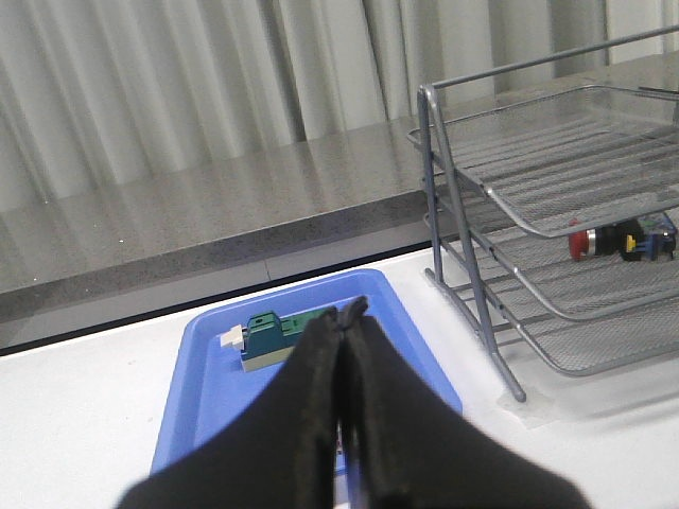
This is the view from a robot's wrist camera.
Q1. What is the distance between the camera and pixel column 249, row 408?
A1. Looking through the camera, pixel column 249, row 408 is about 7.9 centimeters away.

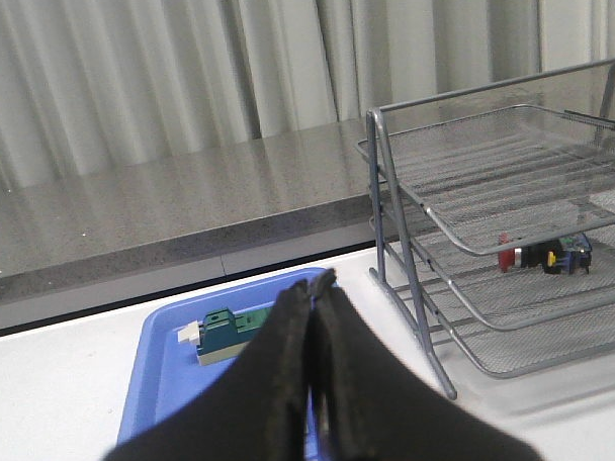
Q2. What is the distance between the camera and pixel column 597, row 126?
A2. Looking through the camera, pixel column 597, row 126 is about 56.5 centimeters away.

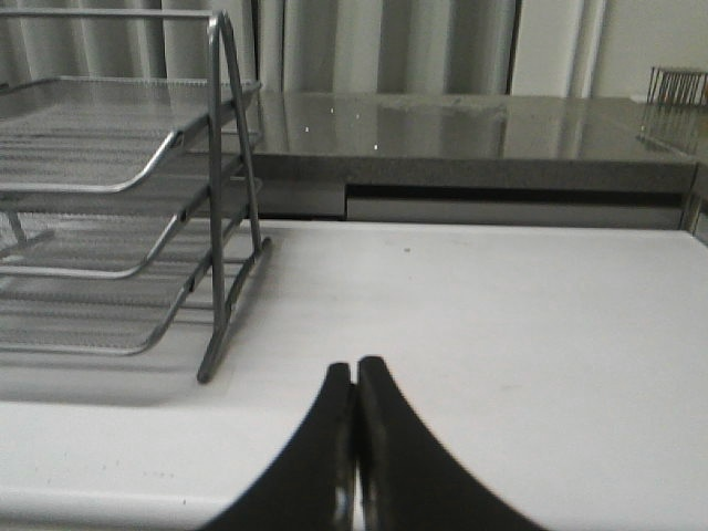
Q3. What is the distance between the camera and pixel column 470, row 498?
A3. Looking through the camera, pixel column 470, row 498 is about 6.5 centimeters away.

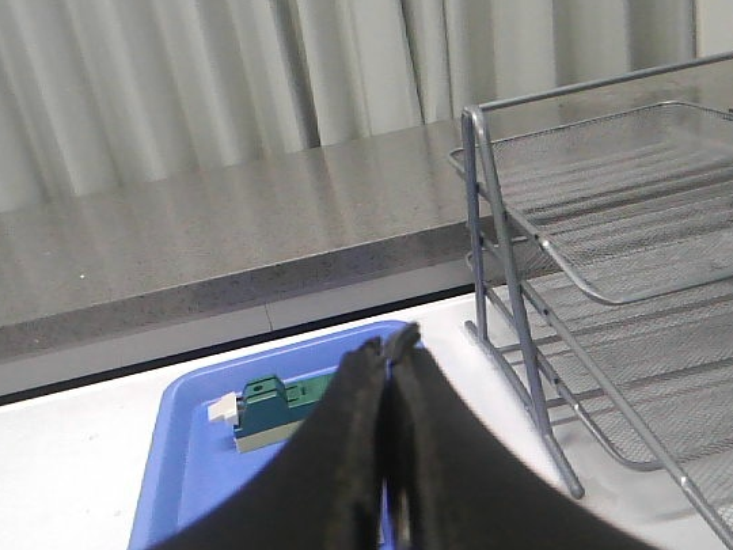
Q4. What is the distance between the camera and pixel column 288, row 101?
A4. Looking through the camera, pixel column 288, row 101 is about 125.8 centimeters away.

